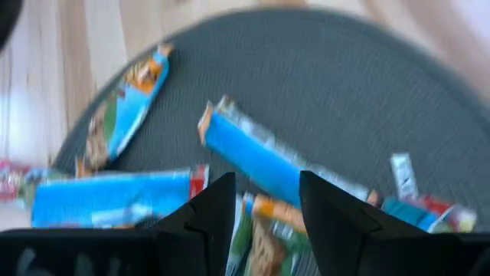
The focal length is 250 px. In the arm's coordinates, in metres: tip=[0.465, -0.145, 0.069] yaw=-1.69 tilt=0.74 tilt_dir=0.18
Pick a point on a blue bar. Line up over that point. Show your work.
Blue bar: pixel (256, 156)
Going straight down, the gripper lands at: (286, 199)
Error right in the image ~ -0.019 m
Error up in the image ~ 0.029 m
Image right, in the arm's axes = (cos(yaw), sin(yaw)) = (cos(-1.69), sin(-1.69)) = (-0.119, -0.993)
Image up, in the arm's axes = (-sin(yaw), cos(yaw)) = (0.993, -0.119)
Move = error right * image right + error up * image up = -0.019 * (-0.119, -0.993) + 0.029 * (0.993, -0.119) = (0.031, 0.015) m
New position = tip + move = (0.465, -0.145) + (0.031, 0.015) = (0.496, -0.130) m
Distance to move = sqrt(0.031**2 + 0.015**2) = 0.034 m
Lined up before moving (within 0.02 m)? 0.034 >= 0.02, so no
